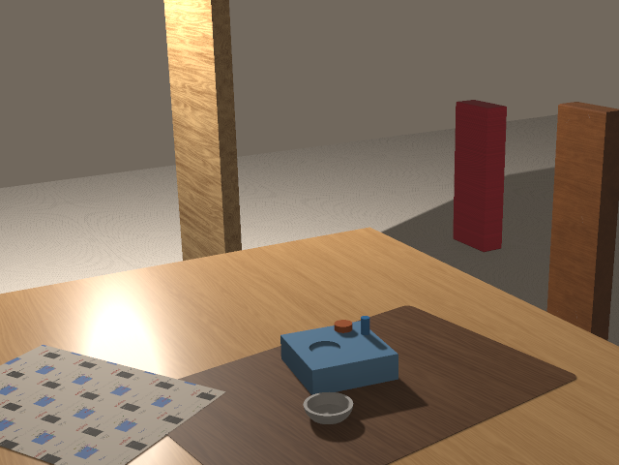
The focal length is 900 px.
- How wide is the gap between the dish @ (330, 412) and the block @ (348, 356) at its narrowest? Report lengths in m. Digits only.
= 0.021
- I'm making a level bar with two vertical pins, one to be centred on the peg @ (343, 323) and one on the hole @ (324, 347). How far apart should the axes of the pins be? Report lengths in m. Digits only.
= 0.059
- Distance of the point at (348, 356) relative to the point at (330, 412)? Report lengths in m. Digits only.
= 0.087
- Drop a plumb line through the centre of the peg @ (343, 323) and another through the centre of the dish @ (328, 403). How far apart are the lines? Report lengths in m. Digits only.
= 0.162
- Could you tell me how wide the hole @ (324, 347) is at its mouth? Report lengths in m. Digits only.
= 0.038
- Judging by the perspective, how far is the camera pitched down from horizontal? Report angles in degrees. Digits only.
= 17
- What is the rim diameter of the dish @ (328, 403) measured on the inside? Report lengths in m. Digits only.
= 0.047
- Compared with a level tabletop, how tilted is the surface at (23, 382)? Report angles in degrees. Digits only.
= 0
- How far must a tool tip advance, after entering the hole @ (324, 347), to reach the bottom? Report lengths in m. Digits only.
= 0.004
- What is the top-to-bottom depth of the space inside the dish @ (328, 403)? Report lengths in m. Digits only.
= 0.011
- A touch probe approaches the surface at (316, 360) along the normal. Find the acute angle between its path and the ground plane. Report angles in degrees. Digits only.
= 90
